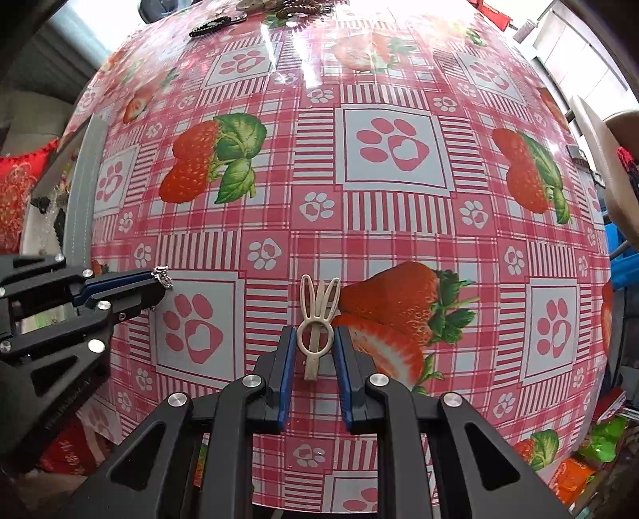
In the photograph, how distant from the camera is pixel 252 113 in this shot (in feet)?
0.525

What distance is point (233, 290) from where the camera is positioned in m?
0.137

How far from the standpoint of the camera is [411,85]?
15.4 cm

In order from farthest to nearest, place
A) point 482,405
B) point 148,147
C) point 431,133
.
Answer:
1. point 148,147
2. point 431,133
3. point 482,405

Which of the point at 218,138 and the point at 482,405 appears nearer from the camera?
the point at 482,405

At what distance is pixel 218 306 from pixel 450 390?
14.7 cm

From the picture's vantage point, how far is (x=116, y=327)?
142 mm

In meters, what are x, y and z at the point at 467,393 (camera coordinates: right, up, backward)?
(0.090, -0.079, -0.112)

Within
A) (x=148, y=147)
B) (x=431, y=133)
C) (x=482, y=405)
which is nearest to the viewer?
(x=482, y=405)

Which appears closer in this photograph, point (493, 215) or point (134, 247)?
point (493, 215)

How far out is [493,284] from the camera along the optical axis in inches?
4.79

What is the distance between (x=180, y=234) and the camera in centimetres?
14.7

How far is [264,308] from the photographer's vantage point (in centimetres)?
13.3

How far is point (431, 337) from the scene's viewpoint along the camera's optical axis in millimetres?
121

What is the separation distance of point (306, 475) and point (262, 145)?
22.0cm

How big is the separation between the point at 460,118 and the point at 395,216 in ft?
0.351

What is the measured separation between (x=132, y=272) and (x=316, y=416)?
5.54 inches

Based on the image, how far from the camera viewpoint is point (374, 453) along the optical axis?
0.110m

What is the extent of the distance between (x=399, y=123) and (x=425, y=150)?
27mm

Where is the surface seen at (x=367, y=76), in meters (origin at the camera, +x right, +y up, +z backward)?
(0.040, 0.150, -0.158)

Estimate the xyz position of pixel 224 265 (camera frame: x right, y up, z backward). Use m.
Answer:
(-0.057, -0.003, -0.140)

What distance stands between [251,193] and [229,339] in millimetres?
90

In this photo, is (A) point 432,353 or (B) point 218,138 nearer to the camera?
(A) point 432,353
